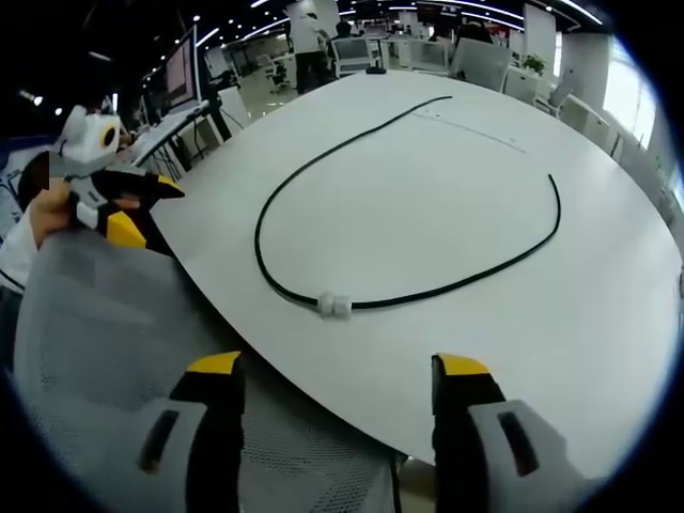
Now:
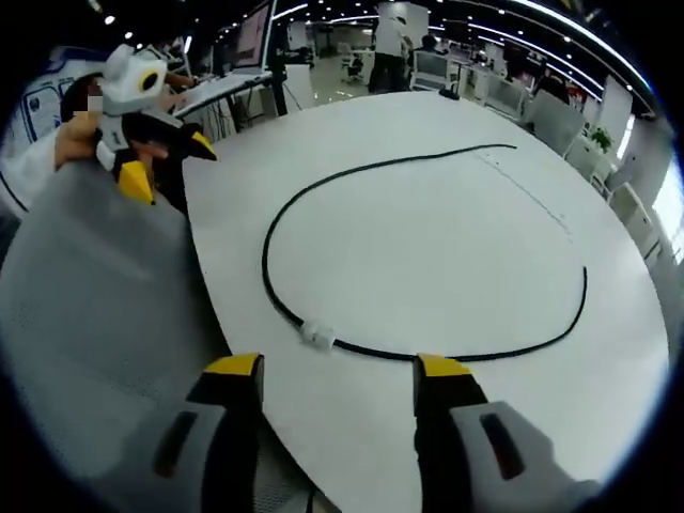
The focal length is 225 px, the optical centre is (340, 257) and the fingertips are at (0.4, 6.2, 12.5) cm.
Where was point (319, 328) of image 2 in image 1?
[334, 299]
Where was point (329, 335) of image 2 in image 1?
[346, 301]
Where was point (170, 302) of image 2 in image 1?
[188, 334]
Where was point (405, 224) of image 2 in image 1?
[375, 190]
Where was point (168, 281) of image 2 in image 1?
[179, 319]
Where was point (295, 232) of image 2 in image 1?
[280, 229]
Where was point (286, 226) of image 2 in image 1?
[270, 227]
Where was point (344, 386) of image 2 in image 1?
[372, 342]
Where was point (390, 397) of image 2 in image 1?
[422, 334]
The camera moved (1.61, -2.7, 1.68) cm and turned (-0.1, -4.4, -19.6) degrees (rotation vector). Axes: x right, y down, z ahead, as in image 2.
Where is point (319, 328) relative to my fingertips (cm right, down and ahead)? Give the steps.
Match in image 1: (334, 299)
Lens distortion: too large to triangulate
Depth: about 20.0 cm
Right of the camera: about -2.0 cm
Down from the camera: about 6.6 cm
From the fingertips = (right, down, depth) - fingertips = (-2.0, 6.6, 20.0) - (0.4, 6.2, 12.5) = (-2.4, 0.4, 7.5) cm
Between the fingers? no
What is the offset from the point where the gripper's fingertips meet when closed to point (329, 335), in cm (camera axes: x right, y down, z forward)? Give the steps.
Match in image 1: (346, 301)
Lens distortion: too large to triangulate
Depth: about 19.5 cm
Right of the camera: about -1.0 cm
Down from the camera: about 7.1 cm
From the fingertips = (right, down, depth) - fingertips = (-1.0, 7.1, 19.5) - (0.4, 6.2, 12.5) = (-1.4, 0.9, 7.0) cm
Between the fingers? no
